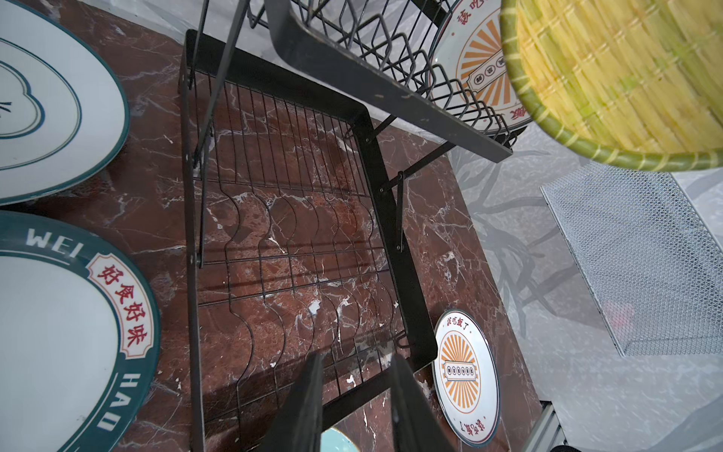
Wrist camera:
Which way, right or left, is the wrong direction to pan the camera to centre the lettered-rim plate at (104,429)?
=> right
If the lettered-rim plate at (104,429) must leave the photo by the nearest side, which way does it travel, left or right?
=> left
